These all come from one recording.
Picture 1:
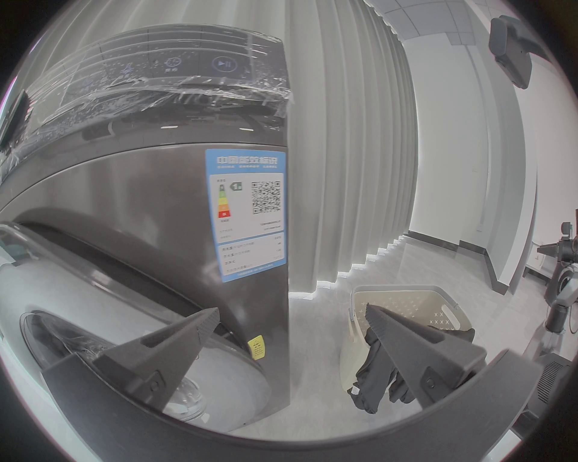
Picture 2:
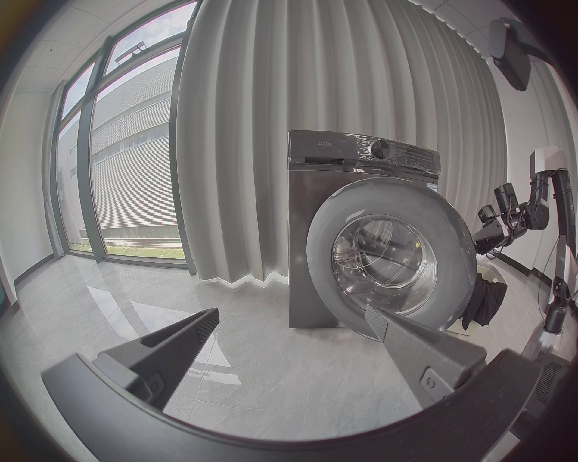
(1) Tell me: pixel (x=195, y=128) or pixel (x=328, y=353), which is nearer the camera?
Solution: Pixel (x=328, y=353)
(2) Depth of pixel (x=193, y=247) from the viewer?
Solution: 939 millimetres
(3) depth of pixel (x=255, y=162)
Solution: 800 millimetres
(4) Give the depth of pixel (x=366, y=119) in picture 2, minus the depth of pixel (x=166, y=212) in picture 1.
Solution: 678 millimetres
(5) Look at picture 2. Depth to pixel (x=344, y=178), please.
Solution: 461 millimetres
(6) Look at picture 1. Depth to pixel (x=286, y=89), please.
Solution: 100 millimetres
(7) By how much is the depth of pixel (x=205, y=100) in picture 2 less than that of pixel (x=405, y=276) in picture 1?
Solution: 372 millimetres
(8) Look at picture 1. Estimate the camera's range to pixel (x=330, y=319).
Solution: 751 millimetres
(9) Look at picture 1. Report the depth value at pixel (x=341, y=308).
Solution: 819 millimetres
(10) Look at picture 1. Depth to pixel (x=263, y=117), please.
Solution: 108 millimetres
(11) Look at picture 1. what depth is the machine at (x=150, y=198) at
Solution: 84 millimetres
